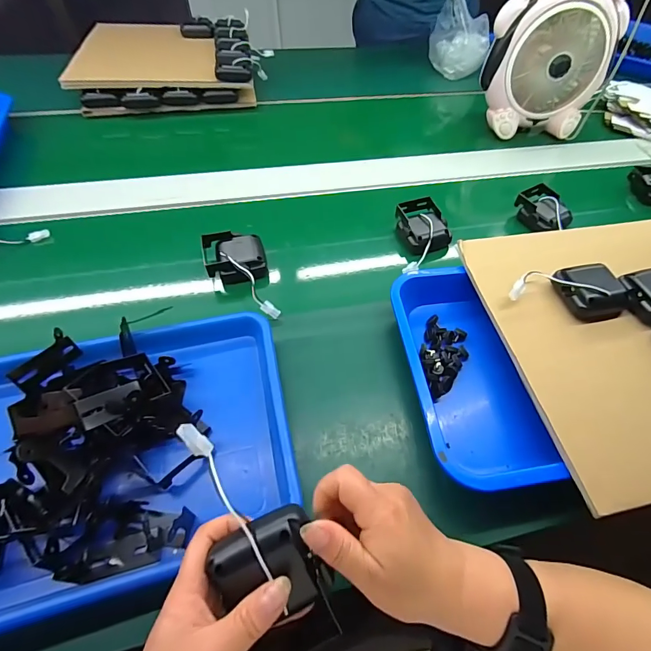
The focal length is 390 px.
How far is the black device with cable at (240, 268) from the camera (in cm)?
53.1
